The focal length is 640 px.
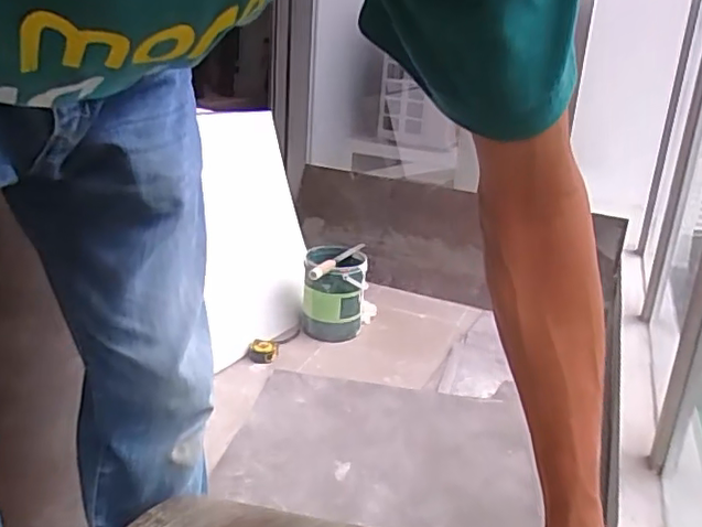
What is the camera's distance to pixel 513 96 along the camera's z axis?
0.331 metres

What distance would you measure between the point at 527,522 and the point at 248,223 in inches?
41.94

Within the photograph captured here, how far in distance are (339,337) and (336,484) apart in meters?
0.591

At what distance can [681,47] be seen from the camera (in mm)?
1905

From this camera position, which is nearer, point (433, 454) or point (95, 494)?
point (95, 494)

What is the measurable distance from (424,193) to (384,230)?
0.606ft

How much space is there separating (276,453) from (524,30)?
3.490 ft

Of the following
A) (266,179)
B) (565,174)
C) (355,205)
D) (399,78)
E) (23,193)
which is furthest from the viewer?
(399,78)

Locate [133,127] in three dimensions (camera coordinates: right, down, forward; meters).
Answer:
(-0.181, -0.114, 0.541)

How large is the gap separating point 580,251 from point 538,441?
0.133m

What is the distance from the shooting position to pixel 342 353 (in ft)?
5.341

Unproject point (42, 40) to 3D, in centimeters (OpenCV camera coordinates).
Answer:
(-13.2, -9.6, 27.9)

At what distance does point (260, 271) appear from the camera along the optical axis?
1.738 m

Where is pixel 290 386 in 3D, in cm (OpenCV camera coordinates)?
(-13.5, 27.6, 143.5)

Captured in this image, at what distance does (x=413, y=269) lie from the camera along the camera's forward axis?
200.3cm

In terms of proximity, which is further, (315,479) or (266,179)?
(266,179)

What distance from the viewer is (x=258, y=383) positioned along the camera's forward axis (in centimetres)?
144.6

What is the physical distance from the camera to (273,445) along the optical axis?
1.257 meters

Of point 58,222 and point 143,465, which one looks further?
point 143,465

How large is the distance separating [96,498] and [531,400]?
47.0 centimetres

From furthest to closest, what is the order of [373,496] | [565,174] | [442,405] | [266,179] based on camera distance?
[266,179], [442,405], [373,496], [565,174]

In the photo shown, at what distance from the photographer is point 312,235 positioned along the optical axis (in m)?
2.118

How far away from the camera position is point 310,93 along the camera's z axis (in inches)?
85.00
